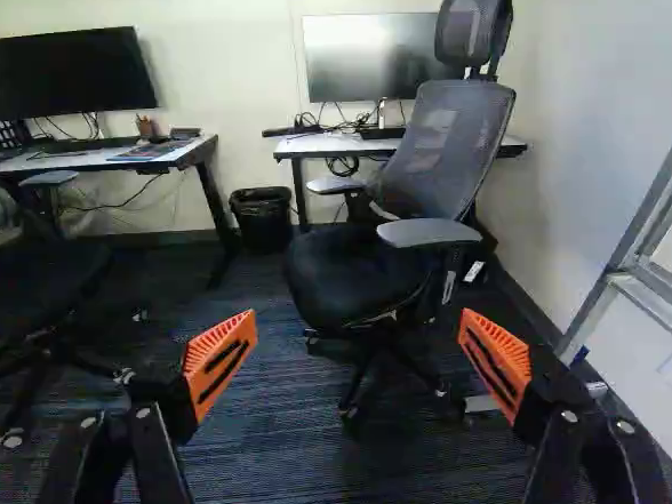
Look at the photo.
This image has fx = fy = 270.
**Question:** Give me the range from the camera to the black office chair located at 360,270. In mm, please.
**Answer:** 852 millimeters.

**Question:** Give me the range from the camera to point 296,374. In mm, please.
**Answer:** 1147 millimeters.

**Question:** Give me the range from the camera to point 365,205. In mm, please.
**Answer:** 1071 millimeters.

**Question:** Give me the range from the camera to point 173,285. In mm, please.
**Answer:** 1690 millimeters.

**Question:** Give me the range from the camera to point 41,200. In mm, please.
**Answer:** 1124 millimeters.

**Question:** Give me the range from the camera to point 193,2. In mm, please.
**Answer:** 1385 millimeters.

